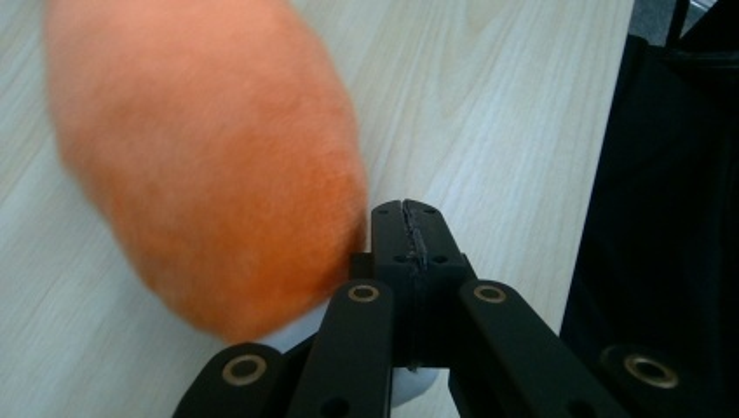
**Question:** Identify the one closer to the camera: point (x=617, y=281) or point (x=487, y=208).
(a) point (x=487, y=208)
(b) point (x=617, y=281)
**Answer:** (a)

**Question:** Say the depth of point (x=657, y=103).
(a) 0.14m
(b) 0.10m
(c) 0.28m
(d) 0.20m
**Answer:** (c)

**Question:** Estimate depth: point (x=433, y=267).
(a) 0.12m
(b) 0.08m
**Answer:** (b)

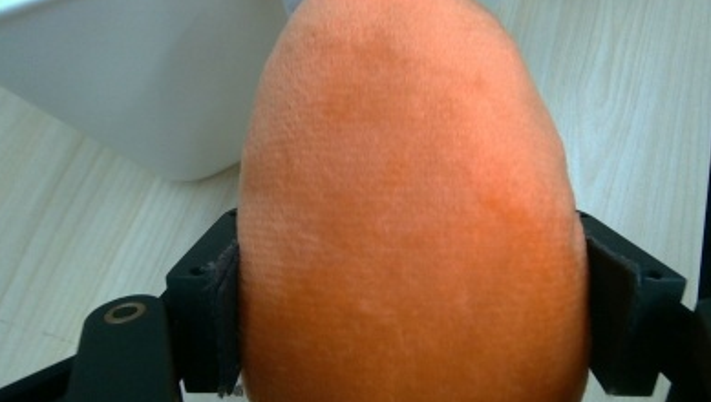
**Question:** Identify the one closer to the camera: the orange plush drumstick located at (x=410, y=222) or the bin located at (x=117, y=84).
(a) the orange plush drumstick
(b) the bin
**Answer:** (a)

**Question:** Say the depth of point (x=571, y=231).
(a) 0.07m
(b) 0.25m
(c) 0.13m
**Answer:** (a)

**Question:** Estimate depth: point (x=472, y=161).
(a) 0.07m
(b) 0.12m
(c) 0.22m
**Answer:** (a)

